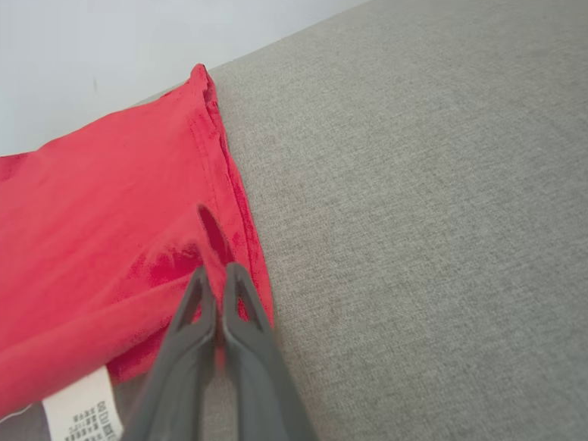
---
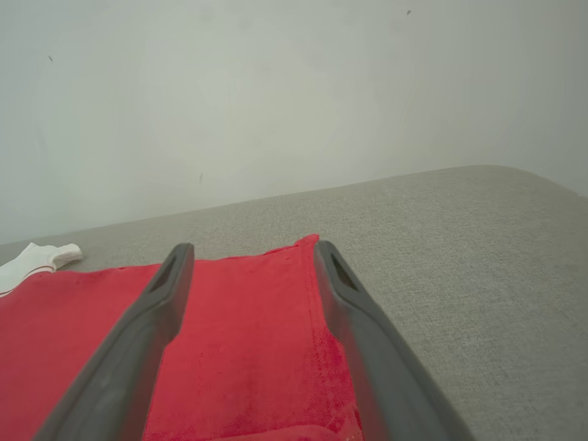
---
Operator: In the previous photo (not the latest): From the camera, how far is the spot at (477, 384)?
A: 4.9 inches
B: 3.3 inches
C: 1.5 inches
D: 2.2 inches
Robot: A
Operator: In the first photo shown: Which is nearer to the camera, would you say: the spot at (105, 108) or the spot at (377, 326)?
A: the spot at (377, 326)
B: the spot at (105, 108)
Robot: A
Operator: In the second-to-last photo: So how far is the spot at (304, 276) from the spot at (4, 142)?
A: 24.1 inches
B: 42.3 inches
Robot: A
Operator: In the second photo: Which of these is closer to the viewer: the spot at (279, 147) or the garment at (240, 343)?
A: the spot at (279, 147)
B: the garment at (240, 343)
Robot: B
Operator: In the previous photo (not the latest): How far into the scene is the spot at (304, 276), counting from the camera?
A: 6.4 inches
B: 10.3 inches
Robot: A
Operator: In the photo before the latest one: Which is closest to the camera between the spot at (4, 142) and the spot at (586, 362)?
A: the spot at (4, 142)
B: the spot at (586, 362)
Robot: B
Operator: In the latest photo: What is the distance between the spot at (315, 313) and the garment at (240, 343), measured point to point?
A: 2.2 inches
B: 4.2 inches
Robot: A
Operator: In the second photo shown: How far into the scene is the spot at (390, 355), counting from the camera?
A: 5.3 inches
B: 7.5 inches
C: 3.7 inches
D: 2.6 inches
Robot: D
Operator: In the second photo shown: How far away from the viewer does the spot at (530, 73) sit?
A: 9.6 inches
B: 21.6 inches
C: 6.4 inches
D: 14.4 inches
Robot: B
